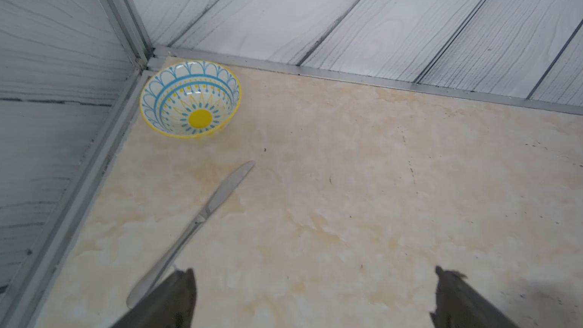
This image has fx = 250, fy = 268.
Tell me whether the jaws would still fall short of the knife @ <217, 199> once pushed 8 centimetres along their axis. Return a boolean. True
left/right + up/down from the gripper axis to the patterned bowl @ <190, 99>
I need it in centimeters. You'd move 16.7 centimetres to the left and 3.8 centimetres down.
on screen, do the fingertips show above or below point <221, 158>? In the image, the fingertips are below point <221, 158>.
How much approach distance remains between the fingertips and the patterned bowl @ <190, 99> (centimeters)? Still 29.0 centimetres.
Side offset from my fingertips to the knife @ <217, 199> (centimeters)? 10.6 centimetres to the left.
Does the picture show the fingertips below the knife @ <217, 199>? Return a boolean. True.
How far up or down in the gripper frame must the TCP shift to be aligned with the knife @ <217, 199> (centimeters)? The up/down move of the end effector in its own frame that lines it up with the knife @ <217, 199> is 11.8 centimetres down.
